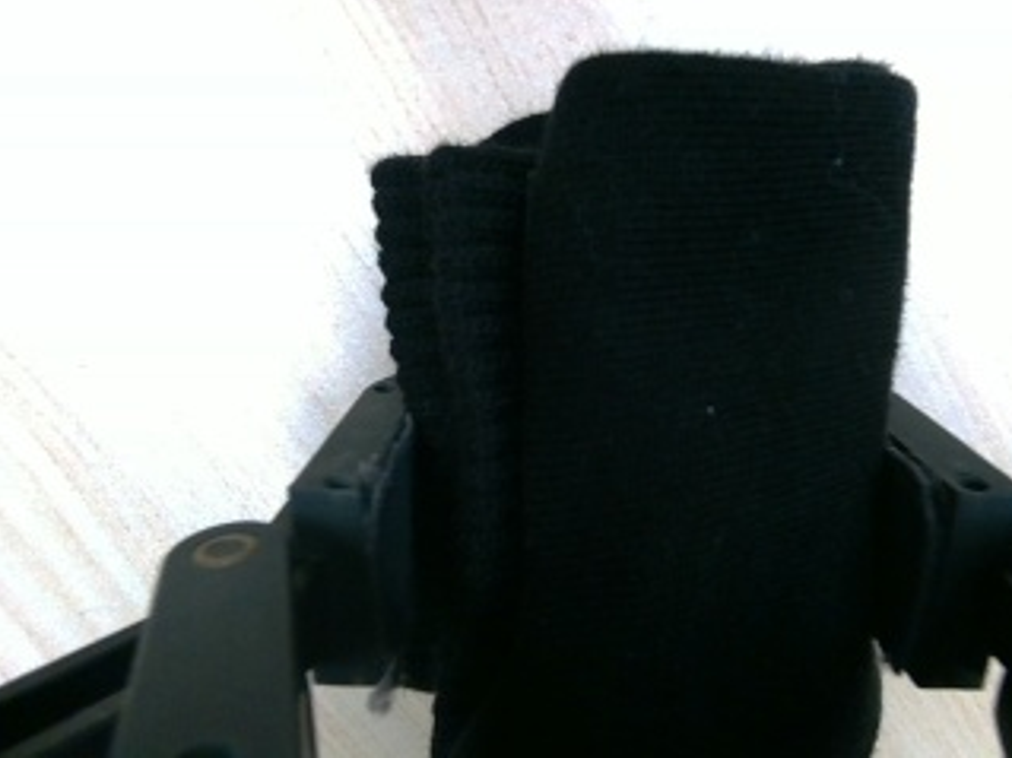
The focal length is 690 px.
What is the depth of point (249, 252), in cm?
10.5
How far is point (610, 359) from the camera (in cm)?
7.0
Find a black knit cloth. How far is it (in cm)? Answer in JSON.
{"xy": [642, 258], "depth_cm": 6.8}
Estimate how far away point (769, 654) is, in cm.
7.6
